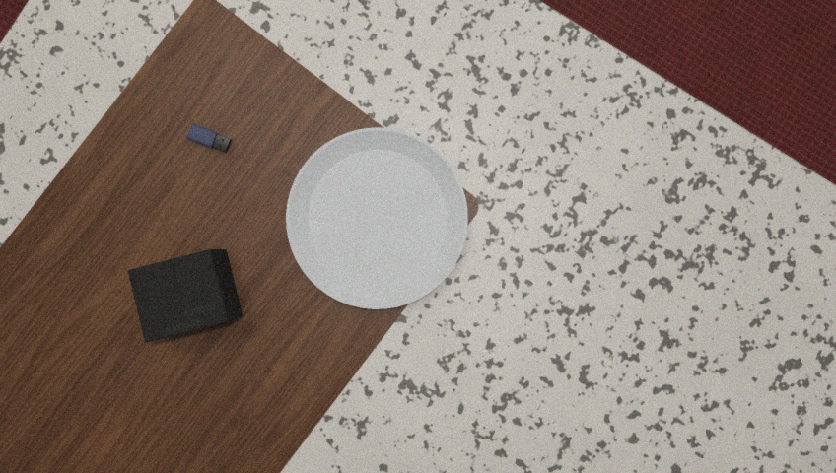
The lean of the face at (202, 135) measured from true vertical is 90°.
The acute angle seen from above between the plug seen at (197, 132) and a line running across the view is 21°.
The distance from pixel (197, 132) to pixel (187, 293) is 13.8 cm.
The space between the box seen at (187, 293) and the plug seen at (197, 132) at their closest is 8.3 cm.
